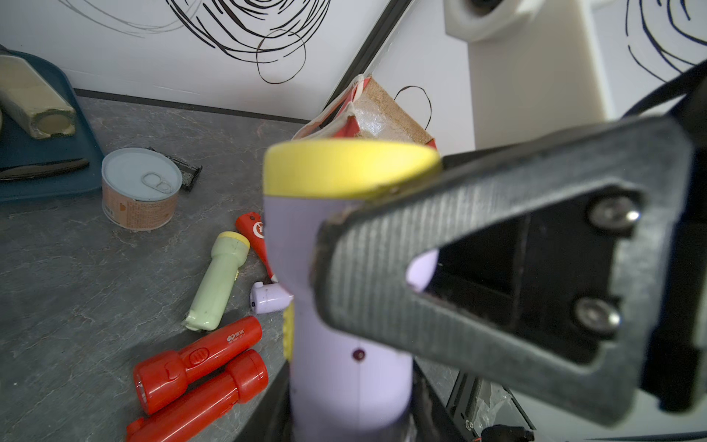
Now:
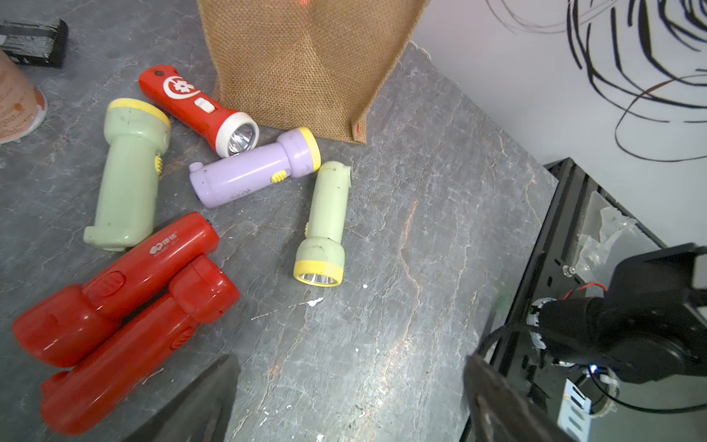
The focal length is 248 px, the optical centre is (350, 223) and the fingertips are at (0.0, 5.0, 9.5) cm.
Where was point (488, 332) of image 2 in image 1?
out of view
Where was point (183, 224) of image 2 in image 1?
[247, 323]
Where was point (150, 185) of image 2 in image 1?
[228, 289]
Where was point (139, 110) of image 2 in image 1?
[242, 242]
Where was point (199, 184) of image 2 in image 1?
[260, 298]
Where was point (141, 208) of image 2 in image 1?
[221, 304]
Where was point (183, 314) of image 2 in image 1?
[234, 389]
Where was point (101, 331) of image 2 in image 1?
[181, 389]
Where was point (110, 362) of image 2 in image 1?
[182, 415]
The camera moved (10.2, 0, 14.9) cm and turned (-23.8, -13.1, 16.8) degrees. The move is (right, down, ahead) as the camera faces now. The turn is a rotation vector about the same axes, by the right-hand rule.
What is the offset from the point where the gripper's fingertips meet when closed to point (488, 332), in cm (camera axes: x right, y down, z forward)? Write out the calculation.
In image 1: out of view, so can't triangulate
Depth by eye ~ 28.7 cm
Right of the camera ~ 16.0 cm
Down from the camera ~ 11.9 cm
From the fingertips = (right, down, depth) - fingertips = (16.0, 11.9, 28.7) - (0.0, 5.0, 9.5) = (16.0, 6.9, 19.2) cm
Between the fingers? no
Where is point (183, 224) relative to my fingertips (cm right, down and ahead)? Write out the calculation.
In image 1: (247, 323)
Lens distortion: small
Without the rotation = (247, 323) rotated by (23.8, 13.1, -16.8) degrees = (329, 228)
Parallax in x = 329 - 183 = 146 px
Pixels from centre = 329 - 350 = -21 px
Depth = (focal length * move right - pixels from centre * move ahead) / parallax = (248 * 10.2 - (-21) * 14.9) / 146 = (2529.6 - (-312.9)) / 146 = 2842.5 / 146 = 19.5 cm
Right of the camera = (x - centre x) * depth / focal length = (183 - 350) * 19.5 / 248 = -13.1 cm
Down from the camera = (y - centre y) * depth / focal length = (224 - 223) * 19.5 / 248 = 0.1 cm
From the fingertips = (right, down, depth) - fingertips = (-13.1, 0.1, 19.5) - (0.0, 5.0, 9.5) = (-13.1, -4.9, 10.0) cm
Between the fingers? no
